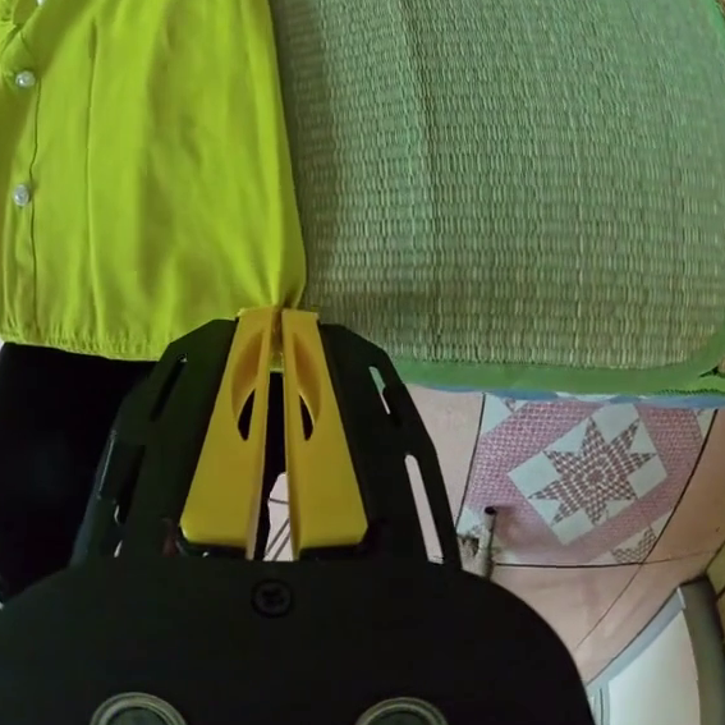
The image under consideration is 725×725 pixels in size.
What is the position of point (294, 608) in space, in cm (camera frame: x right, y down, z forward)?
(-0.8, 3.7, 4.7)

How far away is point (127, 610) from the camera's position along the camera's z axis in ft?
0.13

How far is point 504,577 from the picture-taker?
45.75 inches

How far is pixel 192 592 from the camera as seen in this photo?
44 millimetres

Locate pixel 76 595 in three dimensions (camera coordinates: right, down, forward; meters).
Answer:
(-0.041, 0.038, 0.037)

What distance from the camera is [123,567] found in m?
0.04

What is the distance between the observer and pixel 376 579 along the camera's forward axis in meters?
0.05

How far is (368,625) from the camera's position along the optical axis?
0.05 metres

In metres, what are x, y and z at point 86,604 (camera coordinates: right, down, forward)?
(-0.038, 0.039, 0.037)

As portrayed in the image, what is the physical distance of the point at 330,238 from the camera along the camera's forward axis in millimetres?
203

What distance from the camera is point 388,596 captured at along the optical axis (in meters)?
0.05

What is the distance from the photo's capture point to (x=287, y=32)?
16.4 cm
